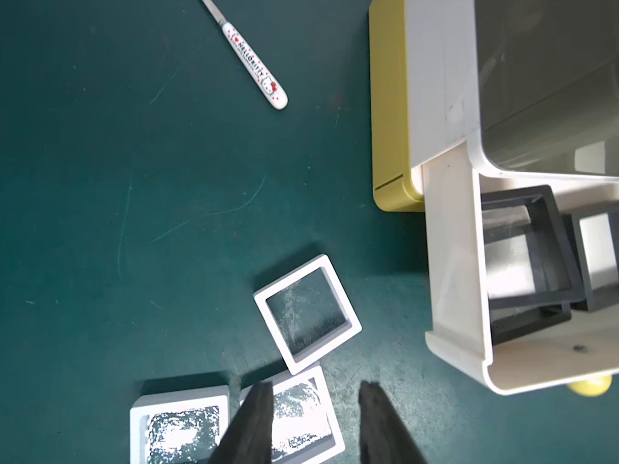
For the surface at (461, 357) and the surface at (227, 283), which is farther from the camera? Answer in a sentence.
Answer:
That's the surface at (227, 283).
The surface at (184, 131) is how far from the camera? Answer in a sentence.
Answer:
That's 262mm.
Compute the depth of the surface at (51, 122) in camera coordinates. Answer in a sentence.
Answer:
The depth is 246mm.
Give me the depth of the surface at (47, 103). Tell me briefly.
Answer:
Estimated at 246mm.
